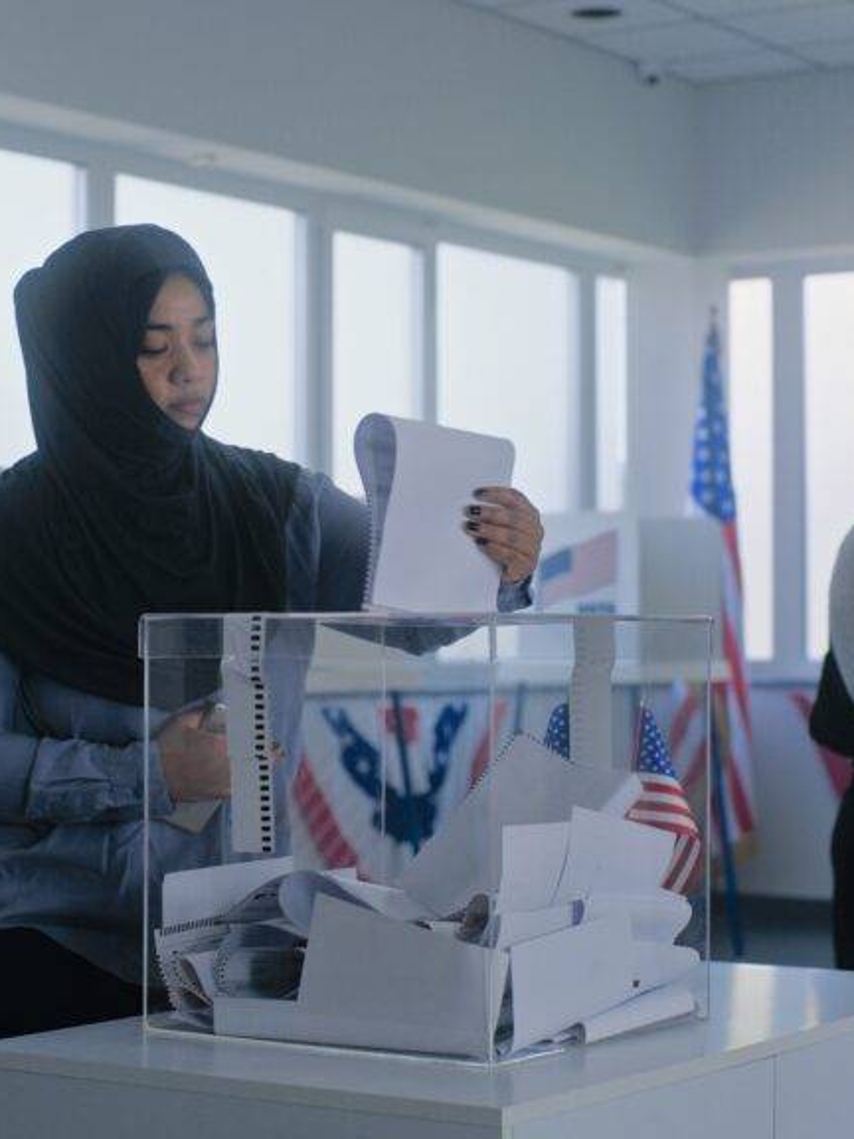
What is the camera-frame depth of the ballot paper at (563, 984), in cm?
156.6
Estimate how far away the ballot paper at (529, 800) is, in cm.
159.2
